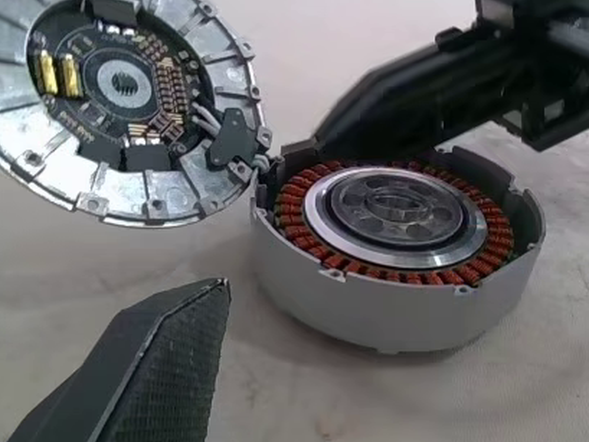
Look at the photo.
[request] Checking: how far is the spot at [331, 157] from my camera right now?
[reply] 19 centimetres
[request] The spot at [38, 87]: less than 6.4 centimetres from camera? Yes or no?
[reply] No
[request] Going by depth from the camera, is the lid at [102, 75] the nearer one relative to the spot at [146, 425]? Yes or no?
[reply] No
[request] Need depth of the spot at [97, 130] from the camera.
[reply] 16 centimetres
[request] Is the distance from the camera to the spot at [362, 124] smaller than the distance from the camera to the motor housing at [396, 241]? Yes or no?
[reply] No
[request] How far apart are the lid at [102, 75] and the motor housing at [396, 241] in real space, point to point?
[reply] 9 centimetres
